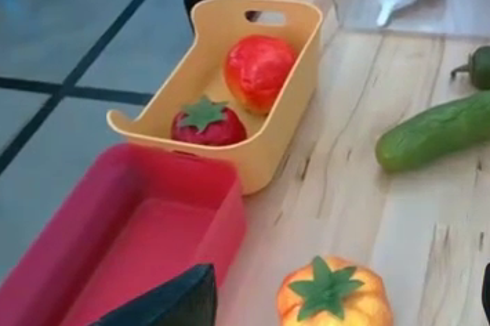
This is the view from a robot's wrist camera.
Q1. Suppose you trimmed away the left half of the picture. Would most of the orange pepper at (334, 308) remain?
a) no
b) yes
A1. b

Q2. If this photo were printed on thin paper, held up to a light and viewed from the back, on which side would the orange pepper at (334, 308) be: right or left?
a) right
b) left
A2. b

